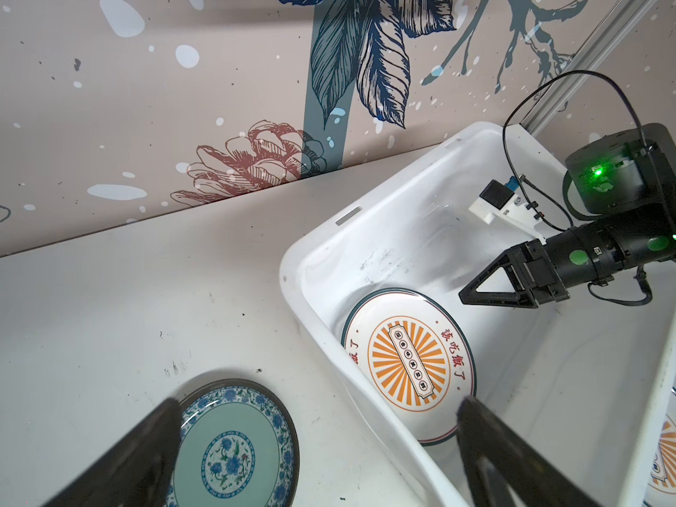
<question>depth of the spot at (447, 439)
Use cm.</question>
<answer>33.2 centimeters.</answer>
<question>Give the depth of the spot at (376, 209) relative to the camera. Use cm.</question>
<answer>32.0 centimeters.</answer>
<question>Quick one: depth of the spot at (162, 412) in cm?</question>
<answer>8.2 centimeters.</answer>
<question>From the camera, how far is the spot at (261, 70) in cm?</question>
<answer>35.0 centimeters.</answer>
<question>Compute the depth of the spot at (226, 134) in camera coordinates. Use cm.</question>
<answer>39.1 centimeters.</answer>
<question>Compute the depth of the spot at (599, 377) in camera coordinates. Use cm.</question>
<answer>34.0 centimeters.</answer>
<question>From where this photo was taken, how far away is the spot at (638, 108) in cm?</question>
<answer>61.7 centimeters.</answer>
